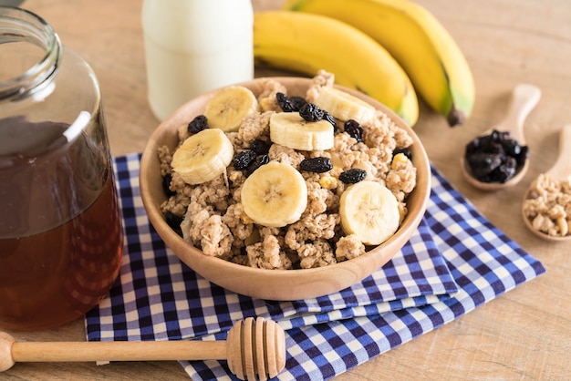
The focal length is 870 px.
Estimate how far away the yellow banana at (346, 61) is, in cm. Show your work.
Edges: (254, 20), (415, 91)
True size across the line of sight: about 11.9 cm
Size in pixels = sqrt((415 - 254)^2 + (91 - 20)^2) = 176 px
Depth = focal length * true size / size in pixels = 870 * 11.9 / 176 = 58.8 cm
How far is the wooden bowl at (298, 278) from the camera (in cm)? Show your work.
Edges: (139, 184), (430, 184)
True size across the line of sight: about 14.3 cm
Size in pixels = 430 - 139 = 291 px
Depth = focal length * true size / size in pixels = 870 * 14.3 / 291 = 42.8 cm
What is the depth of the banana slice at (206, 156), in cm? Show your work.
Edges: (175, 173), (229, 139)
True size across the line of sight: about 3.3 cm
Size in pixels = sqrt((229 - 175)^2 + (173 - 139)^2) = 64 px
Depth = focal length * true size / size in pixels = 870 * 3.3 / 64 = 44.9 cm
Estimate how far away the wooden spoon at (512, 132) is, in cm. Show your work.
Edges: (518, 84), (500, 189)
True size across the line of sight: about 7.0 cm
Size in pixels = sqrt((518 - 500)^2 + (189 - 84)^2) = 107 px
Depth = focal length * true size / size in pixels = 870 * 7.0 / 107 = 56.9 cm
